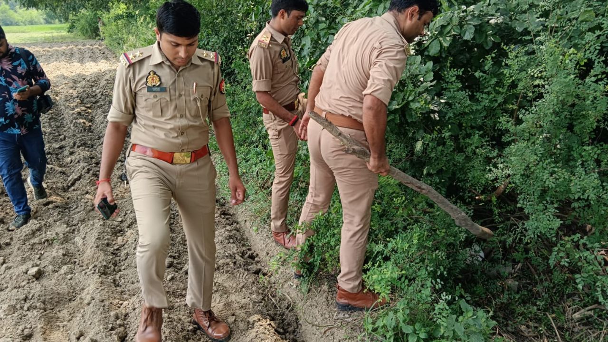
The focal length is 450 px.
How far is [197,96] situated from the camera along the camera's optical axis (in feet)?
9.37

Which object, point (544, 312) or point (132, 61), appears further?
point (544, 312)

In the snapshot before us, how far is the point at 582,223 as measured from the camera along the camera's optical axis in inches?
117

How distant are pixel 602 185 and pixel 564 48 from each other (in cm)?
91

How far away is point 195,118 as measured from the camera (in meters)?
2.89

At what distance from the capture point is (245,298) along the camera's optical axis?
12.5 feet

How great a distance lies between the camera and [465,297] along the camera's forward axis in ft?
10.9

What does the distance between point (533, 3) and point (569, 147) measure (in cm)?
103

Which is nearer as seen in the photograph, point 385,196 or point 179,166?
point 179,166

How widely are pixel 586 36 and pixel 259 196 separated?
3.51 metres

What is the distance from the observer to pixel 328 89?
3.12m

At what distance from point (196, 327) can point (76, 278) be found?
1.37m

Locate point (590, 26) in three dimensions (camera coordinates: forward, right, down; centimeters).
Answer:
(277, 176, -89)

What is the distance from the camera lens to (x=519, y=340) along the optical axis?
314 centimetres

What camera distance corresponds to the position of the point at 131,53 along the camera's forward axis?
2730mm

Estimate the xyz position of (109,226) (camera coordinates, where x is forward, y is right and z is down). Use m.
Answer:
(4.88, -2.10, 0.60)

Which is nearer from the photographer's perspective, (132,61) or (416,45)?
(132,61)

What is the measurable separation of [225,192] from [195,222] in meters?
2.55

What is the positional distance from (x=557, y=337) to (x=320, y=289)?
1.71 metres

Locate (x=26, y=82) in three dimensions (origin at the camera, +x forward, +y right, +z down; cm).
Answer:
(481, -296, -95)

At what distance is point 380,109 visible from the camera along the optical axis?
270cm
